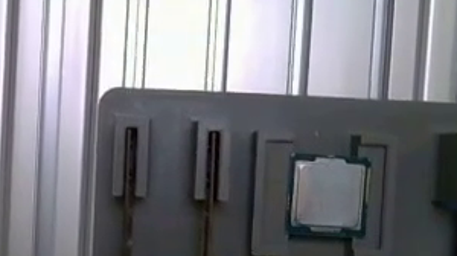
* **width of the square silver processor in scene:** 33 millimetres
